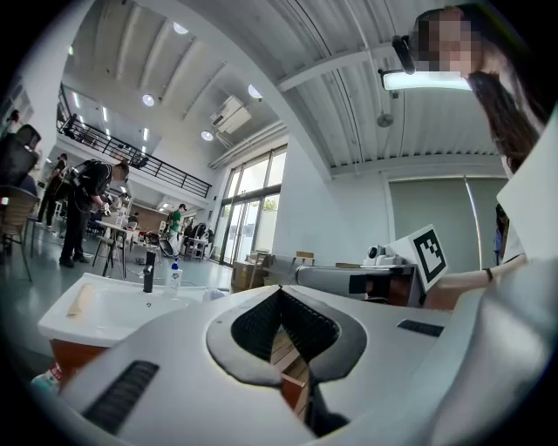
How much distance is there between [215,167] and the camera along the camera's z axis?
6.118 metres

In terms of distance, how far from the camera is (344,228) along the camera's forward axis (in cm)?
221.1

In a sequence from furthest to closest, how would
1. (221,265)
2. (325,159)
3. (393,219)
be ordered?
(221,265), (325,159), (393,219)

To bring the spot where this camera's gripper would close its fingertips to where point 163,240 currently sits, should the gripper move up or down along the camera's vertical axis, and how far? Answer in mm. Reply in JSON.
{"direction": "down", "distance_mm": 377}

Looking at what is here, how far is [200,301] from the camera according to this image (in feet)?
1.536

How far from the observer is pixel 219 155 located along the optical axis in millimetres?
6002

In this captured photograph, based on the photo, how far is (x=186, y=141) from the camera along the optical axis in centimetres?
475.5

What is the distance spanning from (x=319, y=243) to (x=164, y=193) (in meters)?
5.968

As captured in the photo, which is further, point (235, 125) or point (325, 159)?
point (235, 125)

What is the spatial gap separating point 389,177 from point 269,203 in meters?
3.032

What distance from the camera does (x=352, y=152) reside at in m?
2.044

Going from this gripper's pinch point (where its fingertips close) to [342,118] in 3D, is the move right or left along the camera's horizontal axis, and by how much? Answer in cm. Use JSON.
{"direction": "right", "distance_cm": 84.9}

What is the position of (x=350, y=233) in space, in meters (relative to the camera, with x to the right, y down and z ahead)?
(1.211, 0.214, 2.141)

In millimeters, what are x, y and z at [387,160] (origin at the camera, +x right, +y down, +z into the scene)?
(1972, -1111, 1915)

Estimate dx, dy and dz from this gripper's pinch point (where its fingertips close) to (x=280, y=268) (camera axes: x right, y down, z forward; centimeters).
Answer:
(-1.2, 87.6, 235.4)

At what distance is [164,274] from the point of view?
69.57 inches

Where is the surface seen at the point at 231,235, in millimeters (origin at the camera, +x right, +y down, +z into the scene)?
(-1721, 523, 4460)

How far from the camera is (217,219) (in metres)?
5.270

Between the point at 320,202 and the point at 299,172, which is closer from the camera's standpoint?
the point at 320,202

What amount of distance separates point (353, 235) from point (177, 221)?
14.159 ft

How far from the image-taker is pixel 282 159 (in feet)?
13.517

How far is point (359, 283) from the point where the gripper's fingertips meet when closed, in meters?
0.074

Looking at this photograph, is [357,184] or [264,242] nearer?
[357,184]

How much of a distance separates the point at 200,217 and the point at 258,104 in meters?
5.360

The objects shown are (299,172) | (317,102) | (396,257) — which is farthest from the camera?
(299,172)

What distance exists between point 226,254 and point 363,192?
438.5 centimetres

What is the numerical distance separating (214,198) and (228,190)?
72.5 cm
